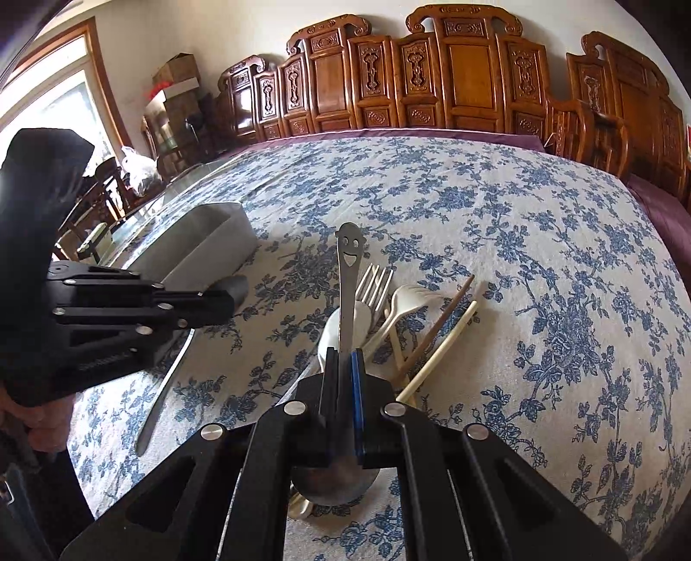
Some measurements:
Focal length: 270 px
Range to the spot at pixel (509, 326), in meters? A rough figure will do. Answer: 0.16 m
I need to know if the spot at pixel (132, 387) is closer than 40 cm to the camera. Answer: yes
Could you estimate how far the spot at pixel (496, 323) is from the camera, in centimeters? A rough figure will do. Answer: 17 cm
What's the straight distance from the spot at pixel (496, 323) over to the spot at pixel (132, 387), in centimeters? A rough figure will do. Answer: 33 cm
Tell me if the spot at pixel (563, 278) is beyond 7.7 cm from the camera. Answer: yes
